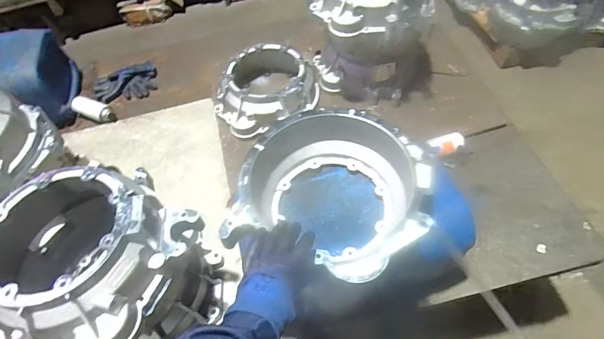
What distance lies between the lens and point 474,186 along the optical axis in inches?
40.00

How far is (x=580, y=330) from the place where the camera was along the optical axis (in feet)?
4.014

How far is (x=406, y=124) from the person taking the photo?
3.727 ft

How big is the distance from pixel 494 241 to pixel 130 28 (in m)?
2.090

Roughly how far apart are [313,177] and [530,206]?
60.9 cm

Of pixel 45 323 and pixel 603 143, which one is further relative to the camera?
pixel 603 143

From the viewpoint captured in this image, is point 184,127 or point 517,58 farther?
point 517,58

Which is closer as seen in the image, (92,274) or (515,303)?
(92,274)

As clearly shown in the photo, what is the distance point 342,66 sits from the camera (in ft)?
3.870

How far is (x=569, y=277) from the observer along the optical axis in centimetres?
127.0

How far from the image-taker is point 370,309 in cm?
122.7

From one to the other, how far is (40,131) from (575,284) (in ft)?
5.329

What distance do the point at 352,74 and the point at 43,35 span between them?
94.3 centimetres

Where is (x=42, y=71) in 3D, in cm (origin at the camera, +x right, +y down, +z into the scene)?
(-76.6, -28.9, 112.6)

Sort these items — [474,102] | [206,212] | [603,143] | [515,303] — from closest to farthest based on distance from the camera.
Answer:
[206,212] < [474,102] < [515,303] < [603,143]

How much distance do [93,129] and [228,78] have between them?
1.628ft

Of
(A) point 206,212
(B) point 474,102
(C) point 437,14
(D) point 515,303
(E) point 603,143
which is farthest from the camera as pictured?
(C) point 437,14

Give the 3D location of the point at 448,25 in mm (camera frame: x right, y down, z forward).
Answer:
(768, -755, 2000)

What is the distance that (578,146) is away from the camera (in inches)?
68.73

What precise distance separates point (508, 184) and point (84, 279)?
1005mm

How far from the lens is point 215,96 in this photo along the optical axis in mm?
1260

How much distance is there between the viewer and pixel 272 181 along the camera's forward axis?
2.467 feet

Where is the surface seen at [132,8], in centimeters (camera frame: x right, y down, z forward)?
(-90.9, -86.0, 204.0)
